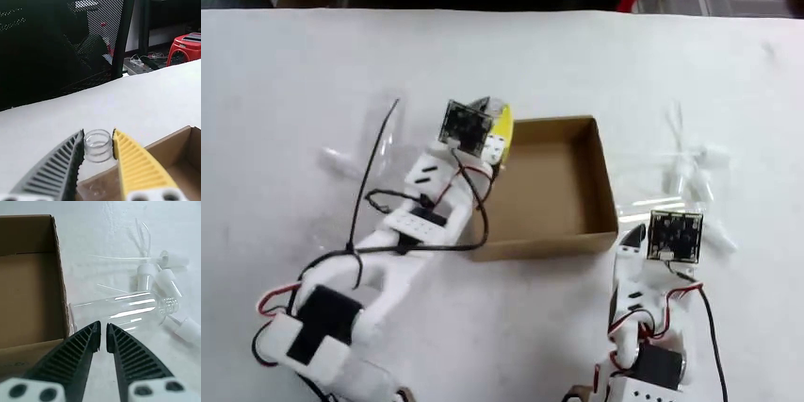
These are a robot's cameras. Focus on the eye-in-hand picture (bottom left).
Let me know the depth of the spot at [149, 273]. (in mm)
Somewhere near 239 millimetres.
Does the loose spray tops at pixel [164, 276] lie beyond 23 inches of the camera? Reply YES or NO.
NO
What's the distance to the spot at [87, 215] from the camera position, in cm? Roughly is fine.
The camera is 31 centimetres from the spot at [87, 215].
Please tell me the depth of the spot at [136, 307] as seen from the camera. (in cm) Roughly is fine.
22 centimetres from the camera.
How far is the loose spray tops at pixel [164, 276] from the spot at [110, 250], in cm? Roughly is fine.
Looks like 9 centimetres.
